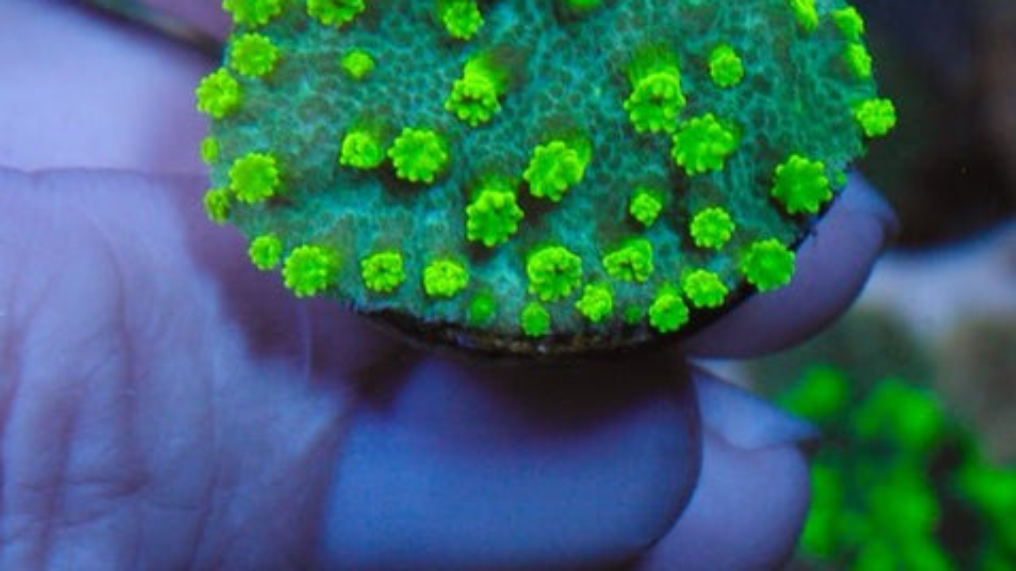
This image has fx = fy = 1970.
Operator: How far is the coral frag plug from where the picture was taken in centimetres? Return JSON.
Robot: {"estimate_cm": 8.2}
